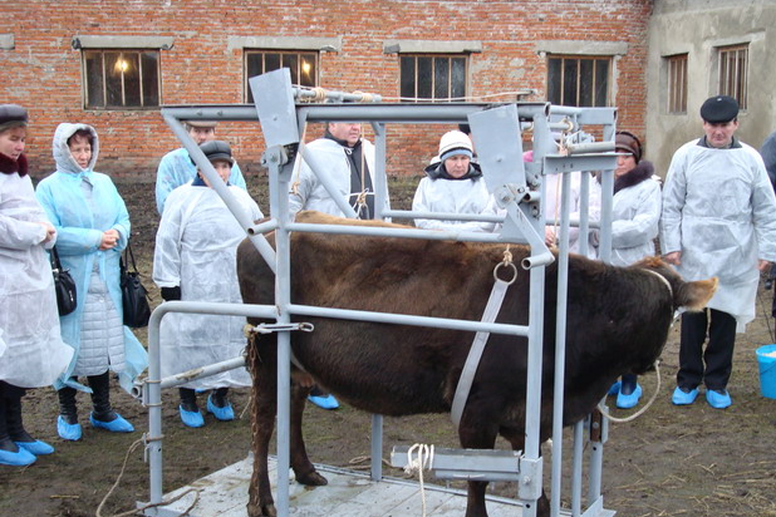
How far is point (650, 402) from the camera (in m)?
3.899
